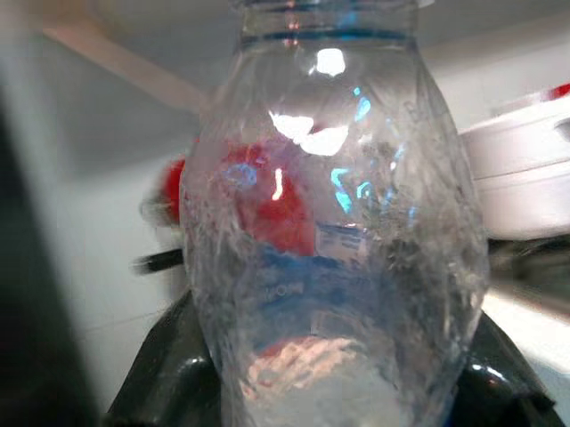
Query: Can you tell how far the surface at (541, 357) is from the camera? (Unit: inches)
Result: 11.4 in.
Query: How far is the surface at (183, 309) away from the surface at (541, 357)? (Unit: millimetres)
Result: 323 mm.
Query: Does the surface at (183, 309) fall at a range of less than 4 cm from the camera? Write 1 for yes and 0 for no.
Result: 0
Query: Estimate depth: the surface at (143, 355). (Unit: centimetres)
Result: 6.7 cm.
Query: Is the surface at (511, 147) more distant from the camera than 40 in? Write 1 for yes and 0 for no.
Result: 0
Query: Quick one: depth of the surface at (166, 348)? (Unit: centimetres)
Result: 6.3 cm.
